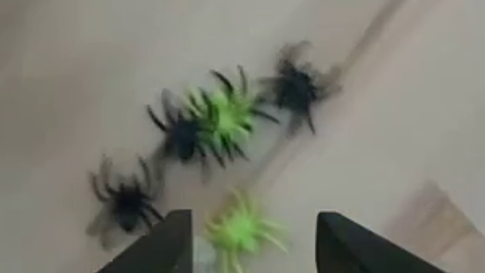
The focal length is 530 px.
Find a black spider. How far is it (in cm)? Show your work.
Pixel: (129, 196)
Edges: (100, 199), (159, 187)
Size in pixels = √((159 - 100)² + (199 - 187)²) = 60 px
True size ≈ 2.1 cm
Distance from the camera = focal length · true size / size in pixels = 530 · 2.1 / 60 = 18.6 cm
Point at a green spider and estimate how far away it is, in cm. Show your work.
Pixel: (242, 229)
Edges: (218, 263), (263, 218)
Size in pixels = √((263 - 218)² + (263 - 218)²) = 64 px
True size ≈ 2.4 cm
Distance from the camera = focal length · true size / size in pixels = 530 · 2.4 / 64 = 19.9 cm
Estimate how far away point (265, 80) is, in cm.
19.8
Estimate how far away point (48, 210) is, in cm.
18.2
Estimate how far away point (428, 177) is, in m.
0.215
